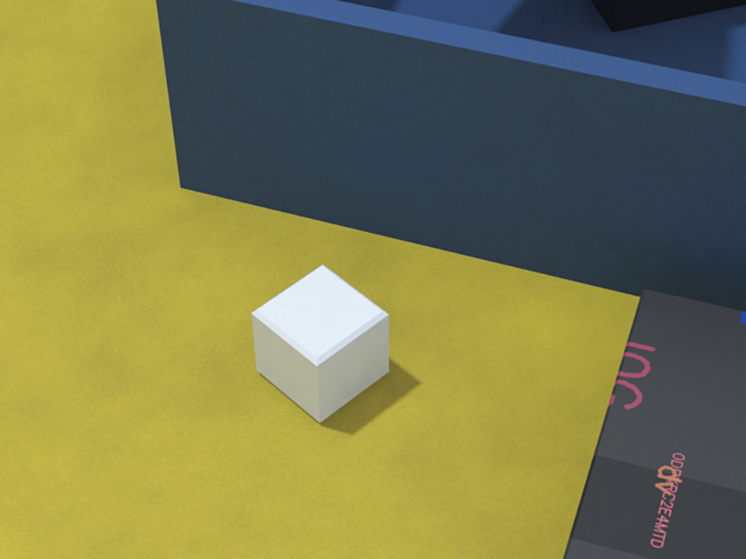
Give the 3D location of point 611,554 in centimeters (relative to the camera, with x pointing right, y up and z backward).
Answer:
(5.3, -6.2, -36.1)

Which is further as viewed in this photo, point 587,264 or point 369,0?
point 369,0

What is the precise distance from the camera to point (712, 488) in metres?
0.373

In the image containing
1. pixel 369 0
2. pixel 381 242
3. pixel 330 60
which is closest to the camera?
pixel 330 60

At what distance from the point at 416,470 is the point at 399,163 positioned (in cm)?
8.9

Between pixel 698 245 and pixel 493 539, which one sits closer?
pixel 493 539

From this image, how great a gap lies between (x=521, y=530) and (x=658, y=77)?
118mm

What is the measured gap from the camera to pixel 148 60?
530mm

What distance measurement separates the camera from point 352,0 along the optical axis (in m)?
0.546

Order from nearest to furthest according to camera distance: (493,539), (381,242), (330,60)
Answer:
(493,539) < (330,60) < (381,242)

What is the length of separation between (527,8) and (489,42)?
0.133m

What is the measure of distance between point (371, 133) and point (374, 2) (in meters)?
0.114

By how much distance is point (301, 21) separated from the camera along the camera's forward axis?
425 millimetres

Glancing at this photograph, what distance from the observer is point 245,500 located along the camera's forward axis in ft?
1.337

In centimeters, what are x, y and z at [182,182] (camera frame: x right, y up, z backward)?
(-5.7, 2.9, -48.6)

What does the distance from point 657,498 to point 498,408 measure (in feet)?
0.218

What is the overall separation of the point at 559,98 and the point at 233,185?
0.112 m

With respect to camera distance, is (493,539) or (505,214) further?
(505,214)

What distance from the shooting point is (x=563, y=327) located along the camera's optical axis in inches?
17.60

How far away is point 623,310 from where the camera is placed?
17.77 inches

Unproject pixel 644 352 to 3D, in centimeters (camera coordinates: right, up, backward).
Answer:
(6.8, -1.8, -40.2)

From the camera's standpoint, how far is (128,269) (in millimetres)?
464

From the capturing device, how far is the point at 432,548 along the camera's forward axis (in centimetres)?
39.7
